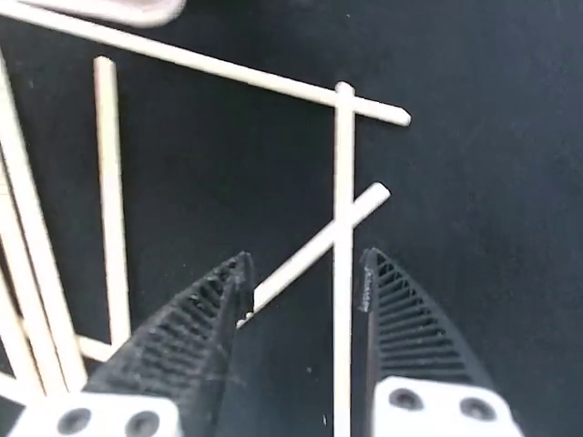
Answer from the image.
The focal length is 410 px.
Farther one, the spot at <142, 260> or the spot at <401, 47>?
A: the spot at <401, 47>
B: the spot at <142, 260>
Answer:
A
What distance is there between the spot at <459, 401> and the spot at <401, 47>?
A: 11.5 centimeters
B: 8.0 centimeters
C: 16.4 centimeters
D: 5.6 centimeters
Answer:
C
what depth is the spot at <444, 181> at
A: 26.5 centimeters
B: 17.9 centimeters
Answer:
B
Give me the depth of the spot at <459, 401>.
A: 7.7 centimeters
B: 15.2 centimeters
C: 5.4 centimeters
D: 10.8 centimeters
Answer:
A
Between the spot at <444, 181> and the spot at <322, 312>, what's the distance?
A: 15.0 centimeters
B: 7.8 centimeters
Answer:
B
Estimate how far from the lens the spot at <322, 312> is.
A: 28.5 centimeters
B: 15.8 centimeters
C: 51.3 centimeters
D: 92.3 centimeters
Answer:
B
